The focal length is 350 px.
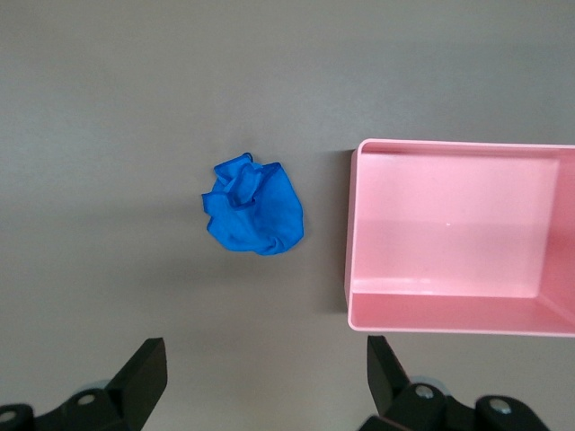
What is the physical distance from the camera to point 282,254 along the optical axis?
0.537 metres

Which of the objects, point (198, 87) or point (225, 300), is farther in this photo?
point (225, 300)

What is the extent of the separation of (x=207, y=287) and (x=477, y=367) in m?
0.457

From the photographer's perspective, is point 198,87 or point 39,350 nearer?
point 198,87

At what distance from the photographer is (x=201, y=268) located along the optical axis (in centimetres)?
54.3

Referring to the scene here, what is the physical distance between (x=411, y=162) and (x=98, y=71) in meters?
0.466

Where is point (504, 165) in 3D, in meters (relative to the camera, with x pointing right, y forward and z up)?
(0.312, 0.501, 0.075)

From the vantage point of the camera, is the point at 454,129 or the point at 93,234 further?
the point at 93,234

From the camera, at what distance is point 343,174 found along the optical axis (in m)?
0.512

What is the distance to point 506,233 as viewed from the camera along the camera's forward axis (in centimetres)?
51.8

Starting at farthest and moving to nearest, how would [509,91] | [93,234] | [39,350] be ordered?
[39,350], [93,234], [509,91]

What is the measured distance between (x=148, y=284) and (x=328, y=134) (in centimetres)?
36.2

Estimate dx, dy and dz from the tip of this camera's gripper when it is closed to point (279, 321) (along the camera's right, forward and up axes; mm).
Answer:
(-5, 392, -108)

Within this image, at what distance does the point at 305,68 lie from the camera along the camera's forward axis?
486 millimetres

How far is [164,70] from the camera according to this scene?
0.489m

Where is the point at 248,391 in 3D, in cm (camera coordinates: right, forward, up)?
(-6.9, 57.9, -29.2)

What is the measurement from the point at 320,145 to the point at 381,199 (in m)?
0.121

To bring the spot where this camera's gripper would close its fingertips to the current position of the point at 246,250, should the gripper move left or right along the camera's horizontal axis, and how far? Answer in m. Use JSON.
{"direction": "left", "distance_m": 0.053}

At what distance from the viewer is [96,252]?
540 millimetres

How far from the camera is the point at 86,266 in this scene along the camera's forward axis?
544 mm

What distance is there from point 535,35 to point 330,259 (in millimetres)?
423

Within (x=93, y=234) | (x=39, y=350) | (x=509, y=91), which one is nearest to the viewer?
(x=509, y=91)

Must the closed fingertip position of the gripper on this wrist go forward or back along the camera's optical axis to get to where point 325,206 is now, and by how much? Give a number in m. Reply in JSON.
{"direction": "forward", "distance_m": 0.358}

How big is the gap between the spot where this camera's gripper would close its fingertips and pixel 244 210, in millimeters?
342

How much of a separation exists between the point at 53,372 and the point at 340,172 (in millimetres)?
577

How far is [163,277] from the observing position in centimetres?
54.6

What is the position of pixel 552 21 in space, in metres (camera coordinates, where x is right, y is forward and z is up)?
(0.356, 0.468, 0.264)
